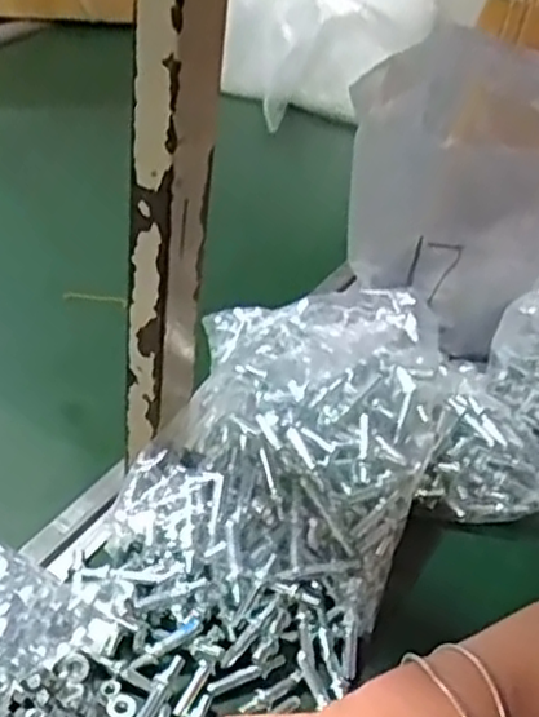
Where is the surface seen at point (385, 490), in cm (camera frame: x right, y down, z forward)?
(7.5, 8.8, 55.6)

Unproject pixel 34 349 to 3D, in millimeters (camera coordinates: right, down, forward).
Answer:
(-191, -5, 695)

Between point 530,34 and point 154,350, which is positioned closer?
point 154,350

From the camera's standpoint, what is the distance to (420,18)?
1064 mm

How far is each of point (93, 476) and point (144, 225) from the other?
221mm

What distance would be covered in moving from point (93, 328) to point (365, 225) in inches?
9.29

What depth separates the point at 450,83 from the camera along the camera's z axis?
0.69m

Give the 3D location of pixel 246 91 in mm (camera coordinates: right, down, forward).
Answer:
(-33, -321, 1155)

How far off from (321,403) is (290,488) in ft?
0.27

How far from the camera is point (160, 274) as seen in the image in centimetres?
46.7

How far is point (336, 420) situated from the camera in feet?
1.90

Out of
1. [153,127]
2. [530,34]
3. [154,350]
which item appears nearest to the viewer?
[153,127]

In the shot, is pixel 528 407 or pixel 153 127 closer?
pixel 153 127

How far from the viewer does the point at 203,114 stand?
0.43m

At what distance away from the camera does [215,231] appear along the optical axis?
3.909 feet

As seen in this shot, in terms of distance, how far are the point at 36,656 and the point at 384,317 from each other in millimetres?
344

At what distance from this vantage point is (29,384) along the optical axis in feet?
2.18

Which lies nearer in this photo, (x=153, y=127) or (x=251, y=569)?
(x=153, y=127)

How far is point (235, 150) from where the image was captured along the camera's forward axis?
113.8 cm

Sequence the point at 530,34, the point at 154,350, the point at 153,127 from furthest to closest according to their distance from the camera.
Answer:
the point at 530,34 > the point at 154,350 > the point at 153,127

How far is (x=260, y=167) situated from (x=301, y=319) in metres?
0.52

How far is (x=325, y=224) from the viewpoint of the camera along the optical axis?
118.3cm

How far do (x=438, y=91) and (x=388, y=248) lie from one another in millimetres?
117
